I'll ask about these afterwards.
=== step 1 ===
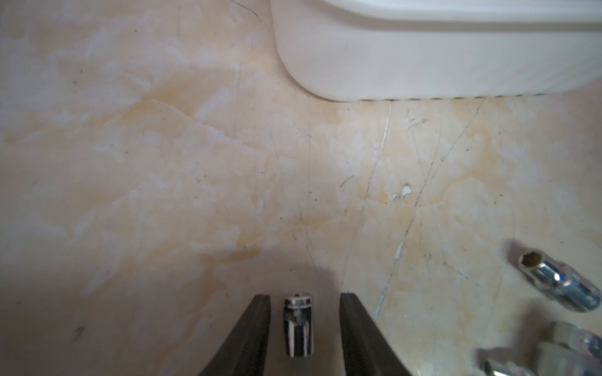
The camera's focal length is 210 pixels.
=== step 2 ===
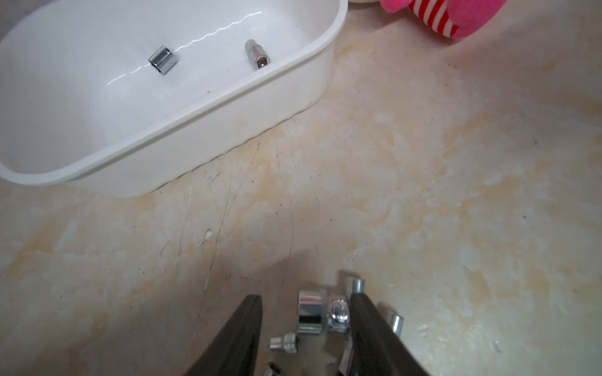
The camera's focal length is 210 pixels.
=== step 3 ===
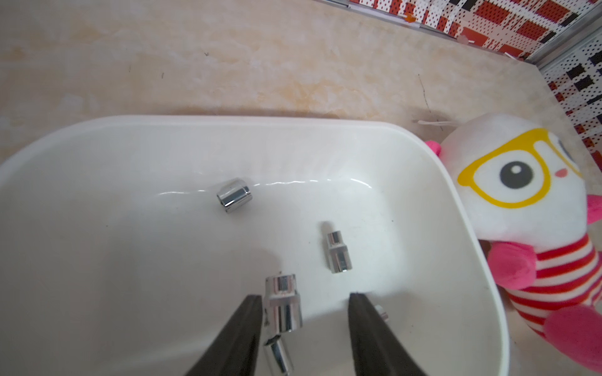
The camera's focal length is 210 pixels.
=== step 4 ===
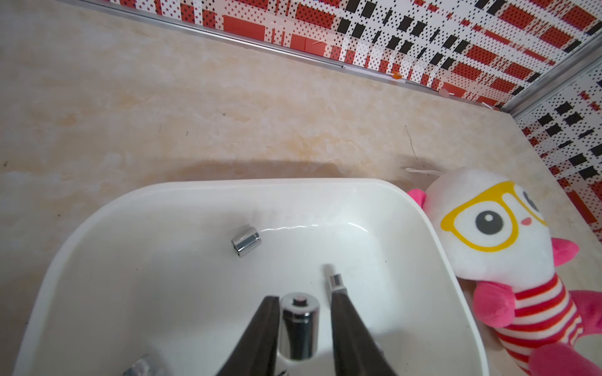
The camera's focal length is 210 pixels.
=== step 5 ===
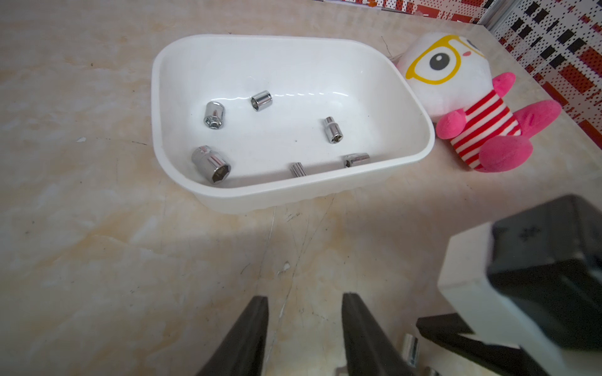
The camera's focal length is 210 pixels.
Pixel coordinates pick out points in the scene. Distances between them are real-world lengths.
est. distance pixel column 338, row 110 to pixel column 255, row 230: 18.7cm.
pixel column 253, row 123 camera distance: 24.7cm.
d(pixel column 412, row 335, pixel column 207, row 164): 22.2cm.
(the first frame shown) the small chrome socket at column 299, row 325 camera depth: 9.1cm.
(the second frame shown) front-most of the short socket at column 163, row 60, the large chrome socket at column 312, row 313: The large chrome socket.
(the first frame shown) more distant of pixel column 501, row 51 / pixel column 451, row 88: Pixel column 451, row 88.
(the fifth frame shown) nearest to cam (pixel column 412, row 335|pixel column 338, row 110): Pixel column 412, row 335.
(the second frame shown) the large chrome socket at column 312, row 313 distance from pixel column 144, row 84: 25.6cm.
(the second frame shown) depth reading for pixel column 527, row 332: 12.9cm.
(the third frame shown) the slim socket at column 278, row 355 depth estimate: 13.7cm.
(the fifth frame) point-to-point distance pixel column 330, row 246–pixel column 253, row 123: 15.6cm.
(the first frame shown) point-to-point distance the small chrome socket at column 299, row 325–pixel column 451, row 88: 14.5cm.
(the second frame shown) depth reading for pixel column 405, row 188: 16.4cm.
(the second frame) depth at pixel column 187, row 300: 15.1cm.
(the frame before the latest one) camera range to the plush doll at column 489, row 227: 19.3cm.
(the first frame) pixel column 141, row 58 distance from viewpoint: 12.9cm.
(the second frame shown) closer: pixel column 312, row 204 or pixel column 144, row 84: Pixel column 312, row 204.
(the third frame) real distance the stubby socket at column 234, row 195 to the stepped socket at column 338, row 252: 9.0cm.
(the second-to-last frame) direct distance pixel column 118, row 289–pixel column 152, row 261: 2.4cm.
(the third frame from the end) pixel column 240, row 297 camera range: 14.6cm.
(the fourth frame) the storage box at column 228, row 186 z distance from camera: 14.3cm.
